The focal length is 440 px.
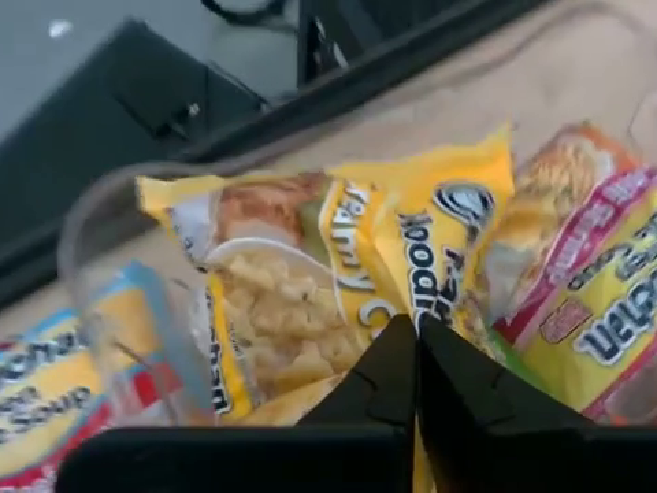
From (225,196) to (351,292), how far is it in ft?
0.164

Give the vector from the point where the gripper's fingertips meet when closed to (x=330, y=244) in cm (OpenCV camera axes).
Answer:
(-1.9, -2.1, 0.8)

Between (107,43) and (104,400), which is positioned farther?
(107,43)

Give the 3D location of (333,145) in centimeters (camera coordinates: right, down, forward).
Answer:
(0.4, -6.2, 27.7)

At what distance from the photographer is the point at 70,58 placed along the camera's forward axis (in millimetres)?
1231

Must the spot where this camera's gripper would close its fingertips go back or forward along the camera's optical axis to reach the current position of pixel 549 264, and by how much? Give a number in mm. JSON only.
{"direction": "forward", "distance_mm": 64}

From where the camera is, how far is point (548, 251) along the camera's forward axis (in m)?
0.175

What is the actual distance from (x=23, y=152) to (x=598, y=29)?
671 mm

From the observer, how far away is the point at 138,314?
0.215 metres

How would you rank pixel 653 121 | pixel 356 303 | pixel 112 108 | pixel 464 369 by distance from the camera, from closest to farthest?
pixel 464 369 → pixel 356 303 → pixel 653 121 → pixel 112 108

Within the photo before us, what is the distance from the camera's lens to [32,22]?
1247 mm

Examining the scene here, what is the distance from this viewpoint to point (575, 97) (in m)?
0.300

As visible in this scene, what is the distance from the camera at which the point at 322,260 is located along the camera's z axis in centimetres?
11.6

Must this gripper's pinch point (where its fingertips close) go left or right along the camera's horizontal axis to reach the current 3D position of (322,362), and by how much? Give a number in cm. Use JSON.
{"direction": "left", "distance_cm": 2.1}

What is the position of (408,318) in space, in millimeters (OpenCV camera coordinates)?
(18, 16, 100)

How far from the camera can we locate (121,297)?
21.6 centimetres

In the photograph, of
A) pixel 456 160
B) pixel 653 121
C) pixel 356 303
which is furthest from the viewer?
pixel 653 121

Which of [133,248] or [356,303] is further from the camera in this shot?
[133,248]

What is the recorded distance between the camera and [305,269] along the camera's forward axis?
11.6 cm

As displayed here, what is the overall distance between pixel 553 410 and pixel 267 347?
0.243 feet

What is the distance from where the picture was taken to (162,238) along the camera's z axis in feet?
0.834

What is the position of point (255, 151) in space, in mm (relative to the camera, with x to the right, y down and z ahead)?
(-42, -55, 264)

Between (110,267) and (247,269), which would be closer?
(247,269)

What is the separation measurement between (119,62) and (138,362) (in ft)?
1.879

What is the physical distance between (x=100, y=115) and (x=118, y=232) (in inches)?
18.42

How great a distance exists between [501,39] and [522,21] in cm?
2.5

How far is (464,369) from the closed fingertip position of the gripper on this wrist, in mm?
35
